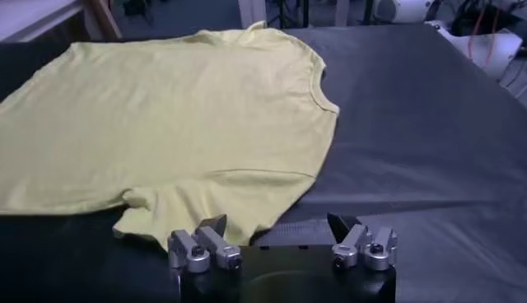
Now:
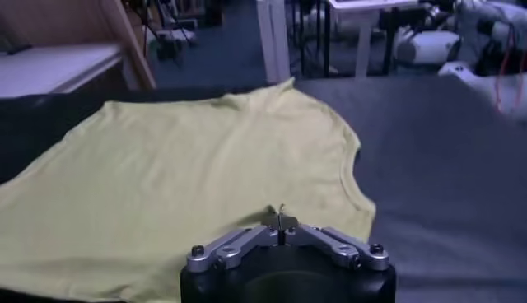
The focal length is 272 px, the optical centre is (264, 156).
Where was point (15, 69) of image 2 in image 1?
out of view
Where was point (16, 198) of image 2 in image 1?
out of view
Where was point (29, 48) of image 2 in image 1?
out of view
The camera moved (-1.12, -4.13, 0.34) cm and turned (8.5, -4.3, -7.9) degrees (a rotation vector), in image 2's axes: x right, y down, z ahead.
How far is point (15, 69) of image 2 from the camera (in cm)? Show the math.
In image 1: out of view, so can't triangulate
Depth ≈ 116.9 cm
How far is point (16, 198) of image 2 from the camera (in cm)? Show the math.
In image 1: out of view, so can't triangulate
Depth ≈ 43.6 cm
